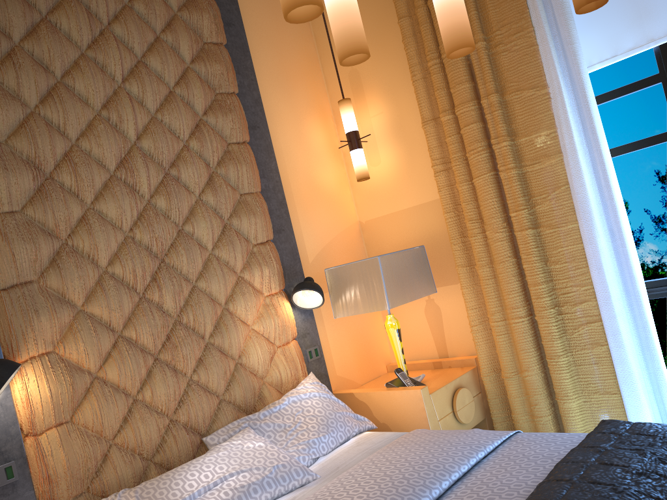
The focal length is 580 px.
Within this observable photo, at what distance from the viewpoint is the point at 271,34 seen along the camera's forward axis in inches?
148

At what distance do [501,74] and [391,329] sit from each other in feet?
5.04

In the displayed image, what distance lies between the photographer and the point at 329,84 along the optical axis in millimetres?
4050

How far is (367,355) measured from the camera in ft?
12.6

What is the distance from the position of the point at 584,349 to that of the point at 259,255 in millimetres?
1806

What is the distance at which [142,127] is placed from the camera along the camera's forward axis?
2843mm

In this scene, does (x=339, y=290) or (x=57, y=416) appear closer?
(x=57, y=416)

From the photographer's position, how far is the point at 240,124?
3.28 m

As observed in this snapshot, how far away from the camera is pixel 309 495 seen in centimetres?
222

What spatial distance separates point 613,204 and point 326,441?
1.84m

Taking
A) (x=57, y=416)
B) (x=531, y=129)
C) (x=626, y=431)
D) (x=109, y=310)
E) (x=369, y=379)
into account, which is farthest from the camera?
(x=369, y=379)

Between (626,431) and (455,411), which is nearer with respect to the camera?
(626,431)

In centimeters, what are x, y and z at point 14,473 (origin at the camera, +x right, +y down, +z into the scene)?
(-120, 80, 218)

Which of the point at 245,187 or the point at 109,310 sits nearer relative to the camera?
the point at 109,310

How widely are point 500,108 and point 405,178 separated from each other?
2.77 feet

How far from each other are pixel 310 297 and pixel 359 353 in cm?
69

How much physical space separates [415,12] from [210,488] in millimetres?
2716

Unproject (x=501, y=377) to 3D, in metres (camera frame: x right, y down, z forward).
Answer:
(0.98, 0.67, 3.35)

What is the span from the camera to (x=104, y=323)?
2.54 meters

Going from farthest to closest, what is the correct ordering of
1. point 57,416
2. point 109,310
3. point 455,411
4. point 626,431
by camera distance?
point 455,411, point 109,310, point 57,416, point 626,431

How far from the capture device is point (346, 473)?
2.32 metres

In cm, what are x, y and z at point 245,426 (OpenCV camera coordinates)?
(-43, 81, 284)

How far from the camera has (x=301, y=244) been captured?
3604mm
